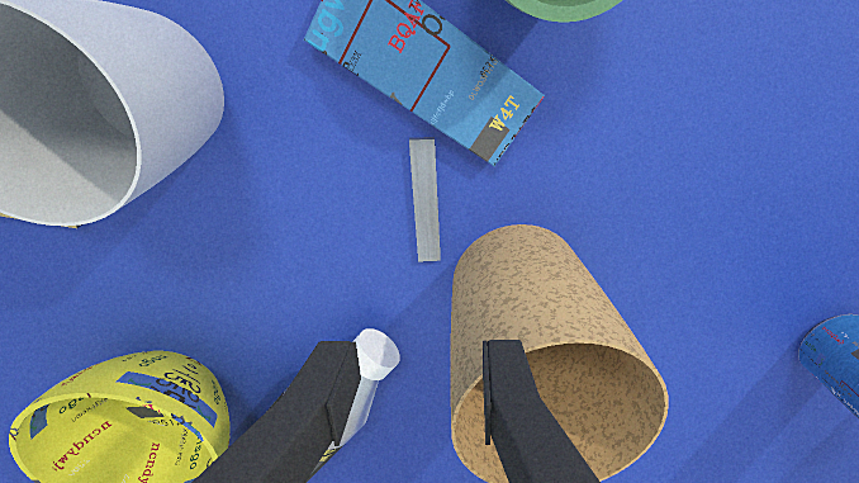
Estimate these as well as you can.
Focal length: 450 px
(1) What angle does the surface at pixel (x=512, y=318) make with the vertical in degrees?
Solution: approx. 2 degrees
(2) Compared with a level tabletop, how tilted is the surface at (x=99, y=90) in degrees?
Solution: approx. 0 degrees
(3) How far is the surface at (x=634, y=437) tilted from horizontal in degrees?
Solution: approx. 89 degrees
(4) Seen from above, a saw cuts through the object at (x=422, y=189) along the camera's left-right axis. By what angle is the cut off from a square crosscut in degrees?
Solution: approx. 4 degrees
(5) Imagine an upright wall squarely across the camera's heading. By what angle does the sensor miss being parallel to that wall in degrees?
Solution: approx. 64 degrees
